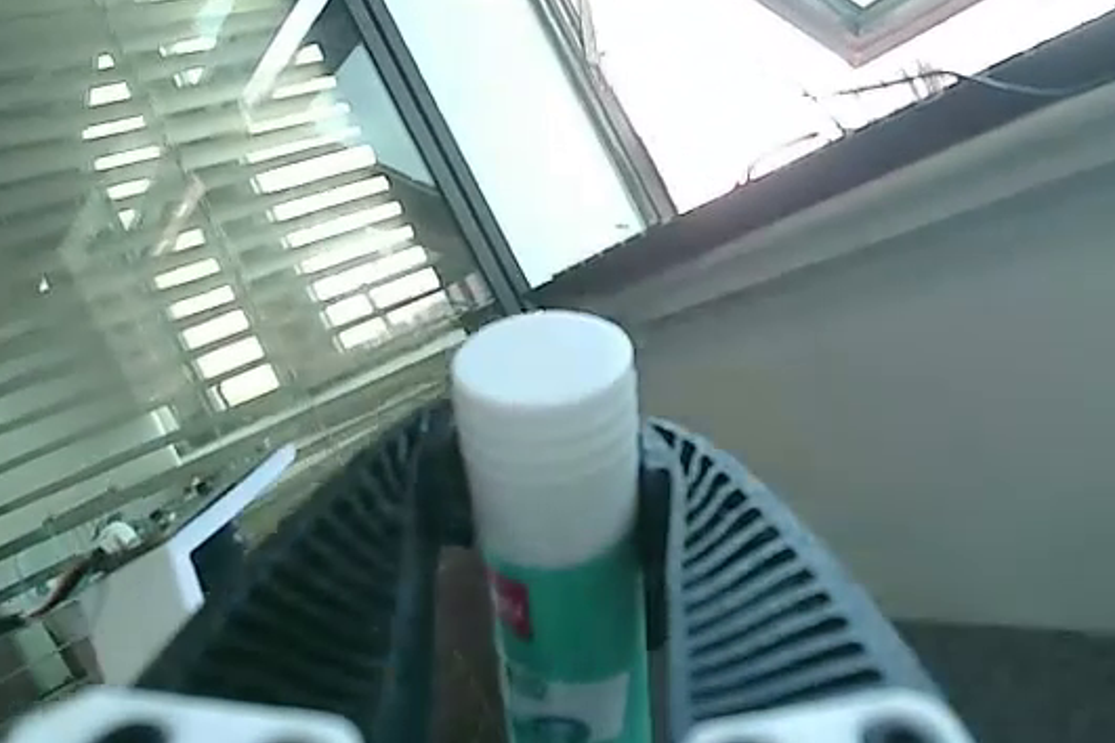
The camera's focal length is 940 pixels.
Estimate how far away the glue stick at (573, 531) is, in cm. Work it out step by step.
Physical span ≈ 1.9 cm
Endpoints: (478, 535), (633, 529)
Span in pixels = √((633 - 478)² + (535 - 529)²) = 155 px
Depth = focal length · physical span / span in pixels = 940 · 1.9 / 155 = 11.5 cm
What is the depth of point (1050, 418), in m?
0.49
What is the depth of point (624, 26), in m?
0.81
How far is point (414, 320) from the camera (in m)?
0.76
